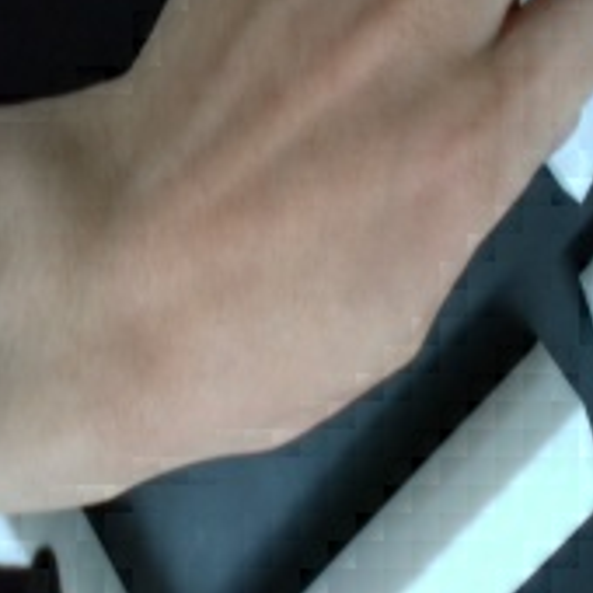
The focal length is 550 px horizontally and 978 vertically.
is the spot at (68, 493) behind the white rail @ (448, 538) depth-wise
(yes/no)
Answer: no
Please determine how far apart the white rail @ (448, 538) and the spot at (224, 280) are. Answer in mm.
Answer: 94
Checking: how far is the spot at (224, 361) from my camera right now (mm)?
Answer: 116
